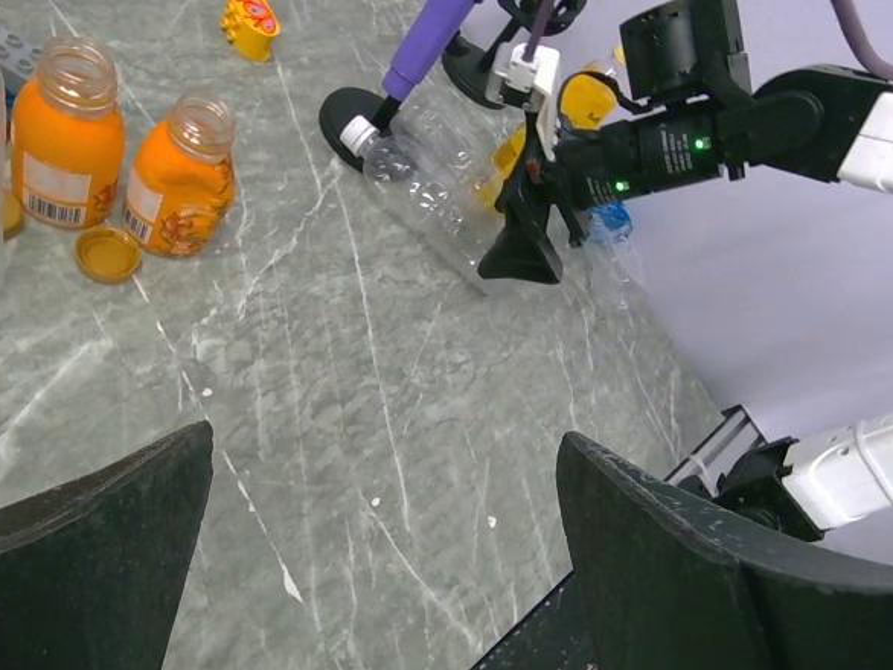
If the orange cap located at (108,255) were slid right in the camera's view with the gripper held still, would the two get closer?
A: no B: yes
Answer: B
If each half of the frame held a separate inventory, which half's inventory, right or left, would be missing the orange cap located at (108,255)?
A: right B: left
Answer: A
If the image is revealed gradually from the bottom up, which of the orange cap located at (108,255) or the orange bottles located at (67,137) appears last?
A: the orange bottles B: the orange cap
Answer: A
